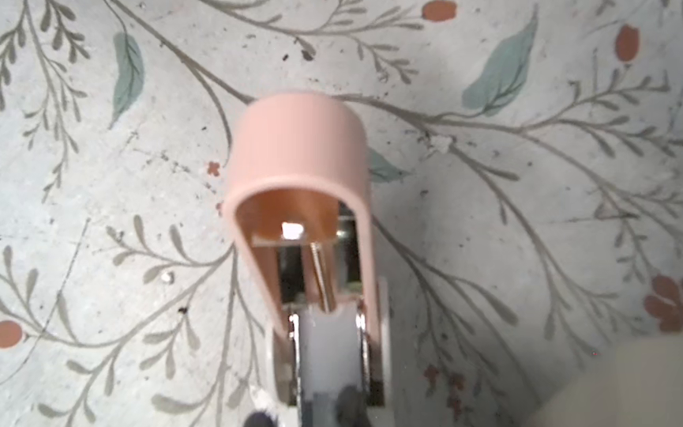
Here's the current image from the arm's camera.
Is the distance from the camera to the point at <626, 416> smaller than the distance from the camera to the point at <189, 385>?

yes

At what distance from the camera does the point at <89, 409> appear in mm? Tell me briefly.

146 mm or so.

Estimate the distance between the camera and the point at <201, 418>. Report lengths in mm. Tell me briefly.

Approximately 144 mm.

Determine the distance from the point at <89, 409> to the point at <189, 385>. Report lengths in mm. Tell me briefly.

Straight line: 28 mm.

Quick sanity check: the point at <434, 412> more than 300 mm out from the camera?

no

